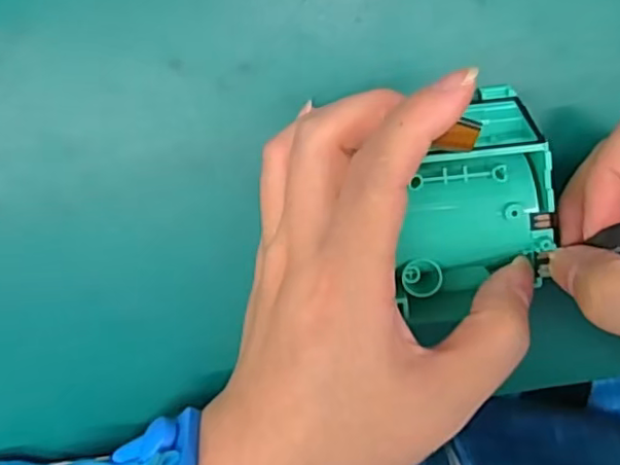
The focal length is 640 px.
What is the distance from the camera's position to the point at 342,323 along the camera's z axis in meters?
0.203

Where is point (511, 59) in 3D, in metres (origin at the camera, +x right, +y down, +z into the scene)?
(0.081, -0.070, 0.247)

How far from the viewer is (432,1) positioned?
24.2 cm

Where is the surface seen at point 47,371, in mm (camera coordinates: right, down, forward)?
(-119, 61, 304)

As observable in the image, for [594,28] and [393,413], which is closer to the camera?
[393,413]

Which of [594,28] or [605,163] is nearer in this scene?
[605,163]

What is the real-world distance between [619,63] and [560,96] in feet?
0.086

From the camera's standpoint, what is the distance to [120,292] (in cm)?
28.2

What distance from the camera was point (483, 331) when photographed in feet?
0.691

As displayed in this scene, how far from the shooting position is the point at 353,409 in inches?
8.25

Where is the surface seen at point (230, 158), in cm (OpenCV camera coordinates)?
(-3.2, -3.1, 25.9)

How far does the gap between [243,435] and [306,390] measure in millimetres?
34

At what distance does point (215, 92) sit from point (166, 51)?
0.99 inches

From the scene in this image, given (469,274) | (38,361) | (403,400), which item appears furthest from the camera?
(38,361)

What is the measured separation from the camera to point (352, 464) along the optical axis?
0.216m

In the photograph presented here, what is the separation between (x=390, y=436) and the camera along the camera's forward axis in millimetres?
211

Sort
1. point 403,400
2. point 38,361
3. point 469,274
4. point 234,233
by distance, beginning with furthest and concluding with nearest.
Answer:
point 38,361
point 234,233
point 469,274
point 403,400

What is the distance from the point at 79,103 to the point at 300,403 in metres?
0.146

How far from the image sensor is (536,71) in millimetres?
247

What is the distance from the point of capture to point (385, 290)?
204 mm

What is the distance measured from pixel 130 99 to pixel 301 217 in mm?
94

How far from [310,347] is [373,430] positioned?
0.106ft
